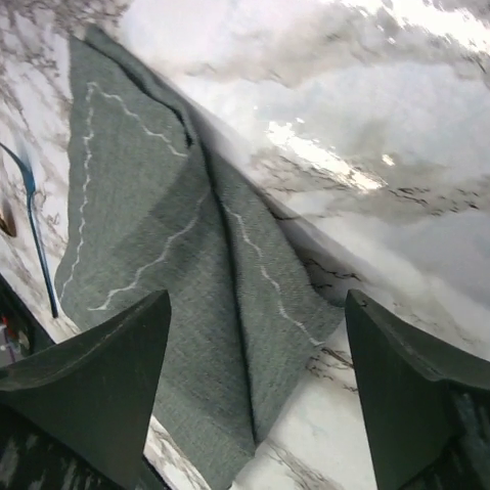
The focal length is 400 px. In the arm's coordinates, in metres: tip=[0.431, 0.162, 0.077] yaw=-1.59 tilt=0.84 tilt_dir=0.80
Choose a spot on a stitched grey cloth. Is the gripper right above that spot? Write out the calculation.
Stitched grey cloth: pixel (164, 216)
Spot straight below the gripper: (333, 257)
Gap right in the picture: about -0.074 m
Gap up in the picture: about 0.017 m
Picture right, in the arm's axes = (cos(yaw), sin(yaw)) = (cos(-1.59), sin(-1.59)) = (-0.019, -1.000)
Picture up, in the arm's axes = (-sin(yaw), cos(yaw)) = (1.000, -0.019)
Move = gap right * picture right + gap up * picture up = -0.074 * (-0.019, -1.000) + 0.017 * (1.000, -0.019) = (0.018, 0.074) m
Goal = tip + move = (0.431, 0.162) + (0.018, 0.074) = (0.449, 0.236) m
Distance to move = sqrt(0.018^2 + 0.074^2) = 0.076 m
Lined up (within 0.02 m)? 0.076 >= 0.02, so no
